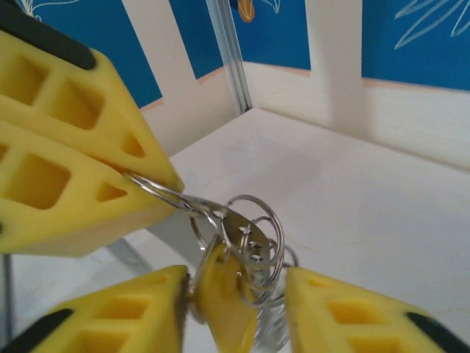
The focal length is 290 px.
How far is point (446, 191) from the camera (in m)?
0.45
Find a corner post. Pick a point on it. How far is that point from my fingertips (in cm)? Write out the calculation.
Where the fingertips would meet: pixel (237, 279), depth ≈ 9.4 cm
Corner post: pixel (228, 51), depth ≈ 80.3 cm
Ahead = object depth - fingertip depth = 80.3 - 9.4 = 70.9 cm
Right of the fingertips ≈ -1.7 cm
Down from the fingertips ≈ -38.3 cm
Distance = √(ahead² + right² + down²) = √(70.9² + (-1.7)² + (-38.3)²) = 80.6 cm
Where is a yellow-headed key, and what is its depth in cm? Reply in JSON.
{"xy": [222, 309], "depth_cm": 9.1}
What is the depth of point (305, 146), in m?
0.65
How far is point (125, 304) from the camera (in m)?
0.07
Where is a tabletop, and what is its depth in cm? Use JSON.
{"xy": [352, 190], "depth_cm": 50.8}
